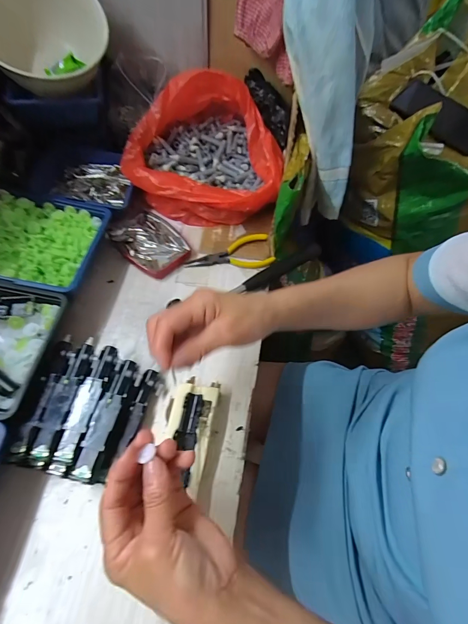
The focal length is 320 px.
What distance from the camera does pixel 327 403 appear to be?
46.7 cm

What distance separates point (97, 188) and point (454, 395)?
0.52 meters

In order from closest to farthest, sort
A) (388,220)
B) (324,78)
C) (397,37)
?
(324,78) → (388,220) → (397,37)

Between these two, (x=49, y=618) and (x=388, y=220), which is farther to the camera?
(x=388, y=220)

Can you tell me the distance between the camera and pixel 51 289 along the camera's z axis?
1.230ft

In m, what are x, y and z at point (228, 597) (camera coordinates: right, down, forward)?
(-0.003, 0.179, 0.203)

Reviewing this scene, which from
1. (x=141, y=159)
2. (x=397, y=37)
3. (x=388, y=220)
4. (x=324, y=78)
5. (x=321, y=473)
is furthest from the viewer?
(x=397, y=37)

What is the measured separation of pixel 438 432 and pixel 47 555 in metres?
0.35

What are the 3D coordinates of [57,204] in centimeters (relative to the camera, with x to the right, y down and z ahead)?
(-24.3, -14.7, 44.4)

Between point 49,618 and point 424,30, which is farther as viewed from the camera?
point 424,30

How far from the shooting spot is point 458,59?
1.882 feet

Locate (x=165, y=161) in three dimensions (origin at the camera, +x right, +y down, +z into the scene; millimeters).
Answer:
(-114, -247, 532)

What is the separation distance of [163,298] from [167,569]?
30.9 centimetres

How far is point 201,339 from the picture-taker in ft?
0.86

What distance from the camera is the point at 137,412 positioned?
1.108ft

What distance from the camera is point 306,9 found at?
1.164ft

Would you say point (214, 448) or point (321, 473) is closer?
point (214, 448)

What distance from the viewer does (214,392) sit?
1.150 feet

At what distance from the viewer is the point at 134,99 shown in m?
0.54

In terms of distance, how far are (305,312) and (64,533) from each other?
12.18 inches

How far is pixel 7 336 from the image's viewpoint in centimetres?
35.5

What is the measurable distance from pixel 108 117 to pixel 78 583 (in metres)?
0.59

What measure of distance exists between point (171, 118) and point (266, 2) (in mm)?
201
